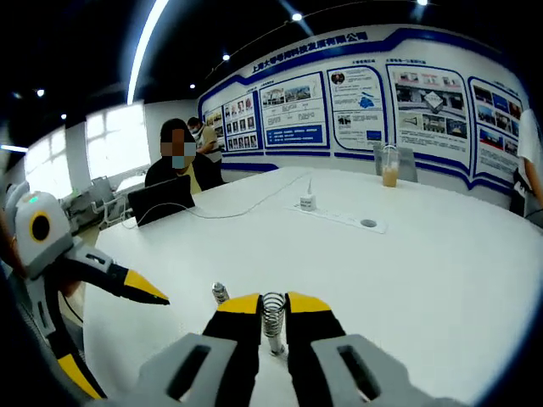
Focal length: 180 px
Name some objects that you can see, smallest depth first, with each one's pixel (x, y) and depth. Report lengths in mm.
small silver metal cylinder: [220, 292]; 167 mm
white power strip: [371, 224]; 373 mm
white power adapter: [308, 203]; 460 mm
black laptop: [148, 204]; 481 mm
gray chair: [407, 170]; 1231 mm

